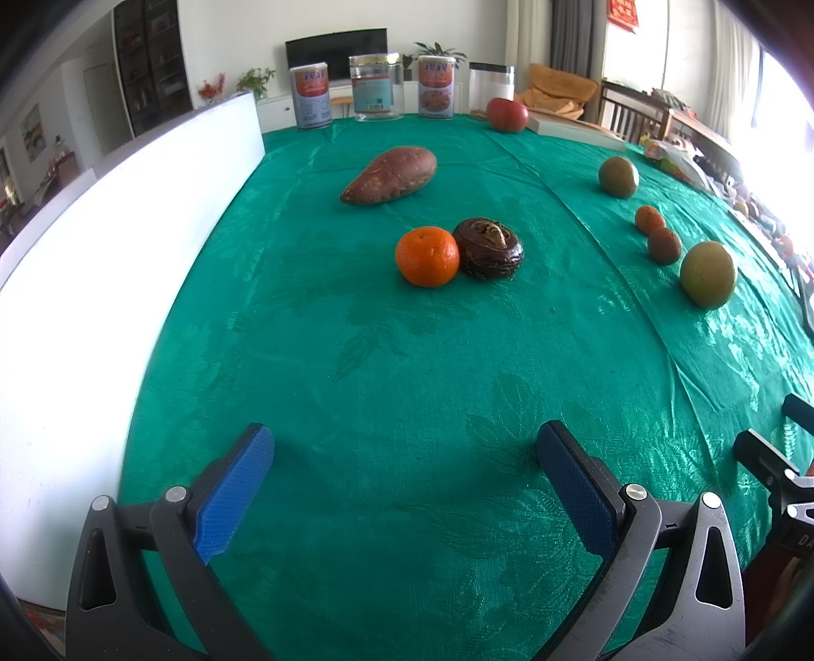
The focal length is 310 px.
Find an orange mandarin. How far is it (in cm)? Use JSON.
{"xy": [427, 256], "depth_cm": 15.1}
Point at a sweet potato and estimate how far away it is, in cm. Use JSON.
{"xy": [389, 175], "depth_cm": 20.9}
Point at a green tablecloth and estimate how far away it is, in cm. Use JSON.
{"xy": [407, 366], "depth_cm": 13.4}
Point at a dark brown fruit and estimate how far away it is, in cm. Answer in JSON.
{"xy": [488, 248], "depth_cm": 15.7}
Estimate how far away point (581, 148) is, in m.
0.38
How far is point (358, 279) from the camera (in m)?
0.17
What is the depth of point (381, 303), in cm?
15.9
